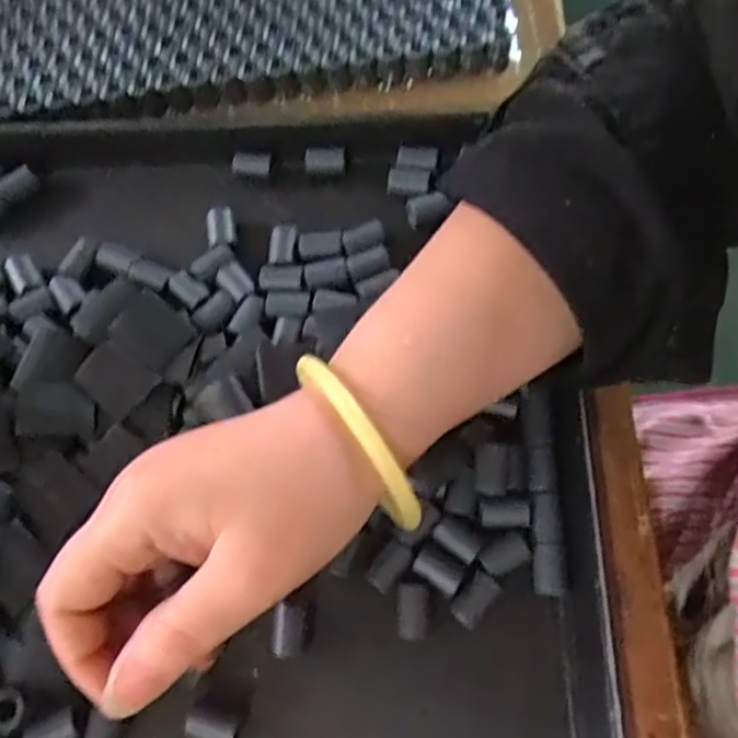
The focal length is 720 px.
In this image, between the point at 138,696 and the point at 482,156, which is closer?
the point at 138,696

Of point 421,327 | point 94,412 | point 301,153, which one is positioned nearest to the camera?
point 421,327

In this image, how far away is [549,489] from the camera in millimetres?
297

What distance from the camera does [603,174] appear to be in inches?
10.06

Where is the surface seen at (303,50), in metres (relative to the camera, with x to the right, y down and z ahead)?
(-0.034, -0.164, 0.369)

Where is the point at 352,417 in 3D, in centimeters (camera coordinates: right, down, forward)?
(-0.5, 1.5, 22.5)

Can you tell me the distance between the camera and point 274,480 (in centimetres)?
21.4

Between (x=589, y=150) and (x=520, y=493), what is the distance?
136 mm

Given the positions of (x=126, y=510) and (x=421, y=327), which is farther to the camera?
(x=421, y=327)

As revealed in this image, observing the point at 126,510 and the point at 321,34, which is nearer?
the point at 126,510

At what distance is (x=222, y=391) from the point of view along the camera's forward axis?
0.308 m

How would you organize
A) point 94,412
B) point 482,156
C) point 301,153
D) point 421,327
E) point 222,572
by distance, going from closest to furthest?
1. point 222,572
2. point 421,327
3. point 482,156
4. point 94,412
5. point 301,153

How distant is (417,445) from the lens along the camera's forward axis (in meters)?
0.234

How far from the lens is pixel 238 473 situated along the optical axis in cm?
21.3

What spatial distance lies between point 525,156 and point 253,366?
14.0 centimetres

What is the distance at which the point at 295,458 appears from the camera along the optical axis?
0.713 feet

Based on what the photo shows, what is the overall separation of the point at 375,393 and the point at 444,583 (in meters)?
0.099

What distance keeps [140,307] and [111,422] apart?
0.053 m

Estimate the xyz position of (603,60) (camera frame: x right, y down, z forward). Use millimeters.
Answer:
(89, -117, 272)

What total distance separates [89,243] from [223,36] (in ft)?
0.432

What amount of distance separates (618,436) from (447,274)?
13.3 centimetres

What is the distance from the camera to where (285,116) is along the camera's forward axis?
0.387m

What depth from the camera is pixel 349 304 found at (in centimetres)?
32.8
